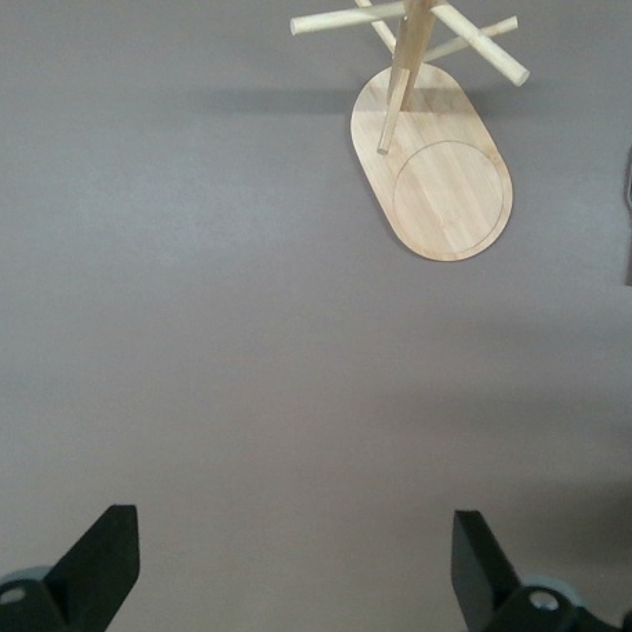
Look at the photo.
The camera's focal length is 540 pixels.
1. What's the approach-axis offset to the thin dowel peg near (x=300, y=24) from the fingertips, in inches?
~8.7 inches
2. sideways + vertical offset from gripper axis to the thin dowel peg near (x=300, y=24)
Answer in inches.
0.4 inches to the left and 10.1 inches up
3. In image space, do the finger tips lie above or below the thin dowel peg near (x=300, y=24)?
below
